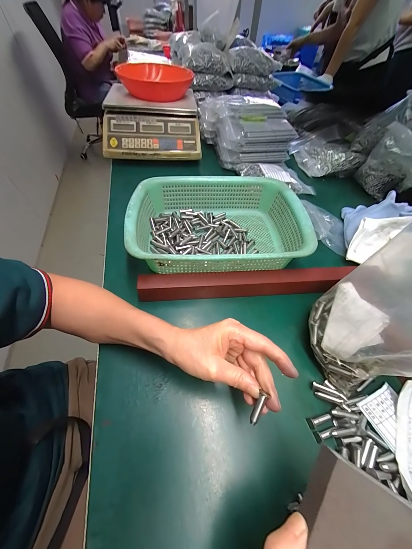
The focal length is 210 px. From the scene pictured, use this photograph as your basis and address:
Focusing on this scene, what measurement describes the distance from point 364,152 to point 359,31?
35.50 inches

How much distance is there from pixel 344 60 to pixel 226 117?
1035 mm

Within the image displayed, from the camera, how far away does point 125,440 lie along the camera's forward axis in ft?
0.737

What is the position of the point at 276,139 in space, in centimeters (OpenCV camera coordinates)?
(18.7, -35.8, 54.8)

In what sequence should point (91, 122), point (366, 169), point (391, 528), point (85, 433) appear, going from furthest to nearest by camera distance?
point (91, 122) → point (366, 169) → point (85, 433) → point (391, 528)

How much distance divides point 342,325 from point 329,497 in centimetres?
17.1

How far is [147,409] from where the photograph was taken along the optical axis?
9.51 inches

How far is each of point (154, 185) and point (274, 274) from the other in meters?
0.283

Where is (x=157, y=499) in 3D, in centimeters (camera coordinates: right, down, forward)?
(-4.7, 21.7, 20.0)

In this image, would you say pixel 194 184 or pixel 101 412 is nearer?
pixel 101 412

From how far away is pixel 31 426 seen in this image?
11.38 inches

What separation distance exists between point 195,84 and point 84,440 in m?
1.050

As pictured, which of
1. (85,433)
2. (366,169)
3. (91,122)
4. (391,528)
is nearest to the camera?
(391,528)

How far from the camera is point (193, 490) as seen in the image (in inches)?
8.05

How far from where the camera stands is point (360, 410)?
252 millimetres

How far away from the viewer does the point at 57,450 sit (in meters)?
0.312

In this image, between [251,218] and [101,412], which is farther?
[251,218]

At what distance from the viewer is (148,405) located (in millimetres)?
244

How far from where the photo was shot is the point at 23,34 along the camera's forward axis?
1073mm

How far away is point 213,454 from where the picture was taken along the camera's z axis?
22.3 centimetres

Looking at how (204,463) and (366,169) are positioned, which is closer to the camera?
(204,463)

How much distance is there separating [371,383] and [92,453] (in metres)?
0.344

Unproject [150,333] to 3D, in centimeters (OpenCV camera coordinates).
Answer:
(-6.2, 6.6, 23.0)
